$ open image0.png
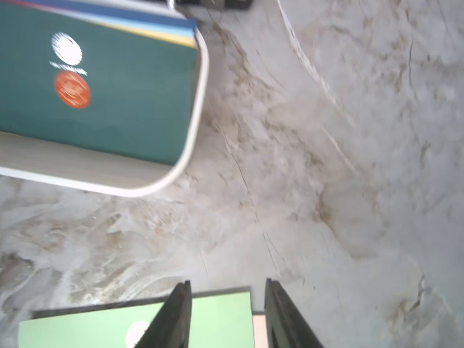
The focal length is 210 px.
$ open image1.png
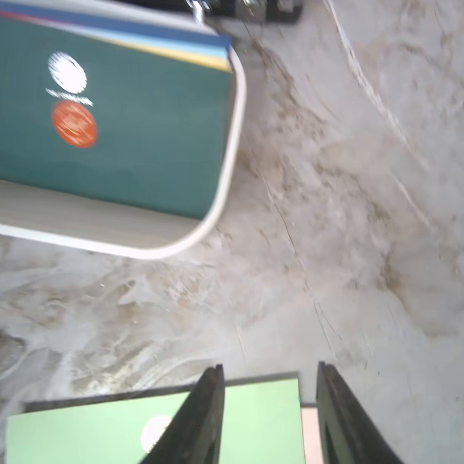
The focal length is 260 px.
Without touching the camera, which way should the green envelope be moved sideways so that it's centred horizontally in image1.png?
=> right
